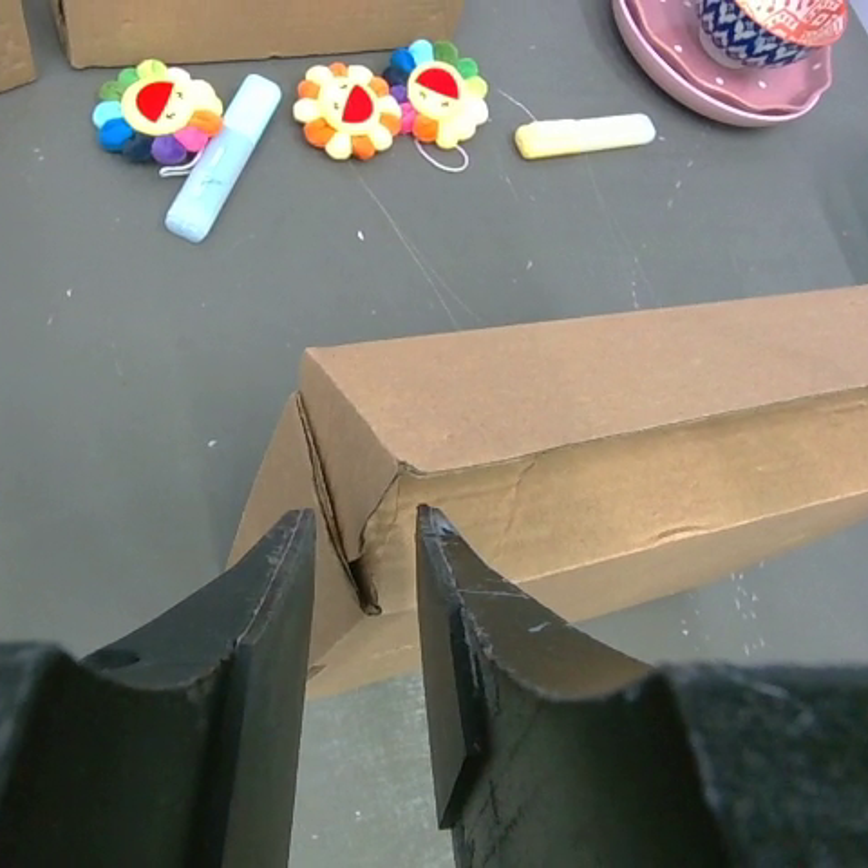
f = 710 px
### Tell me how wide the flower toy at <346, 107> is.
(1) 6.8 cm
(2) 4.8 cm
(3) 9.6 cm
1

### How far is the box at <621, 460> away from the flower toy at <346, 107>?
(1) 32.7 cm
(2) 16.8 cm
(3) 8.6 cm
1

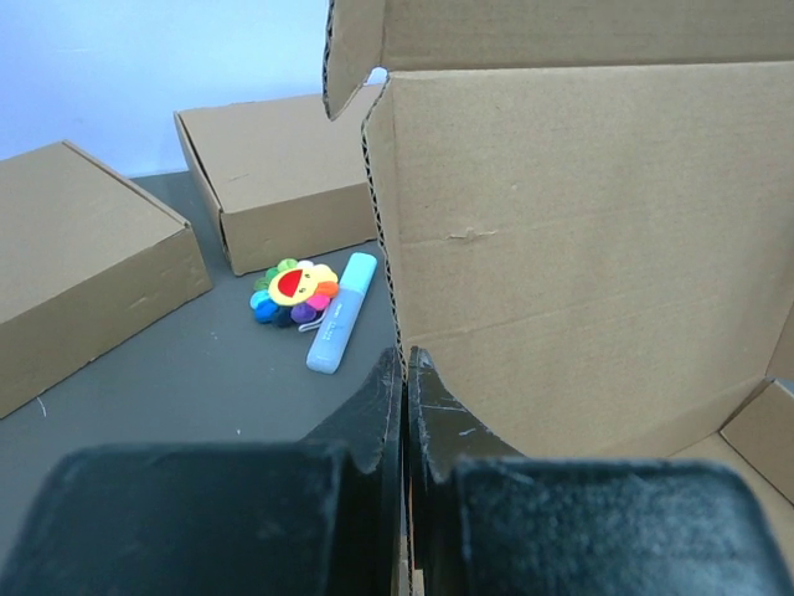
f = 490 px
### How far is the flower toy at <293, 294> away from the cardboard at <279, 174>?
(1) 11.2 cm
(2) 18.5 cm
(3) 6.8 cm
1

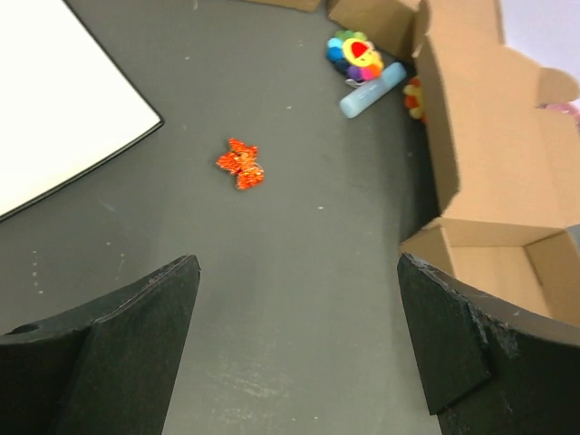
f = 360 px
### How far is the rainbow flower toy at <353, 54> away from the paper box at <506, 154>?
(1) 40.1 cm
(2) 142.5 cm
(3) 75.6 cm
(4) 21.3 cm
4

